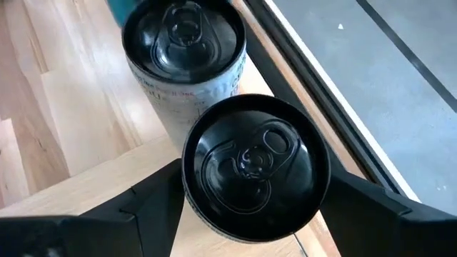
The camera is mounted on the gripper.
**If the end effector travels 0.7cm straight along where it's pointed, does it stop short of the tall can at pixel column 184, row 35? Format: JSON**
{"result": true}

**Shift needed to aim at the tall can at pixel column 184, row 35, excluding any forward motion? Measure in cm. Format: JSON Use signs: + is left and up.**
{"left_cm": 3.3, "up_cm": 5.9}

